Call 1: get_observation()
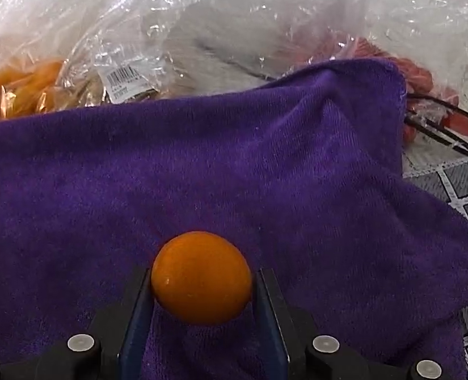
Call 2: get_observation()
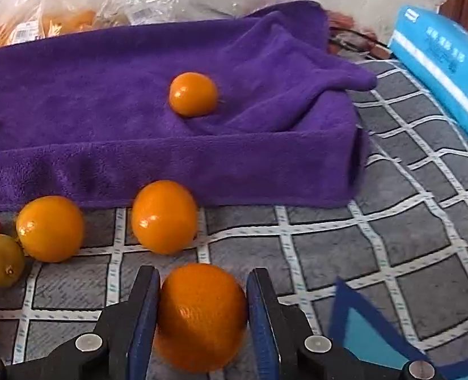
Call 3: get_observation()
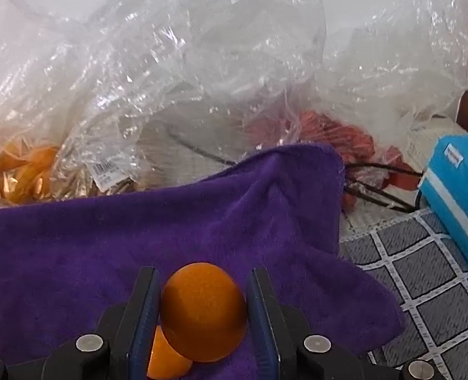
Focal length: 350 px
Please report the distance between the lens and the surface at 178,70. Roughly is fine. 24 cm
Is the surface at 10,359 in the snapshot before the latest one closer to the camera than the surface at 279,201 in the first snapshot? yes
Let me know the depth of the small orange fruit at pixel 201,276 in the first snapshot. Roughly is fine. 11 cm
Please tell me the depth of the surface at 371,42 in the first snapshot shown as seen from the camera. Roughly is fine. 26 cm
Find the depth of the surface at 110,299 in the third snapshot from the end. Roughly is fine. 14 cm
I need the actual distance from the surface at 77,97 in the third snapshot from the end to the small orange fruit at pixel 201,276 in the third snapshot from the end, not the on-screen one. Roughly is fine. 19 cm
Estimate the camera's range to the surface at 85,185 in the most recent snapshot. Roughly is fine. 29 cm
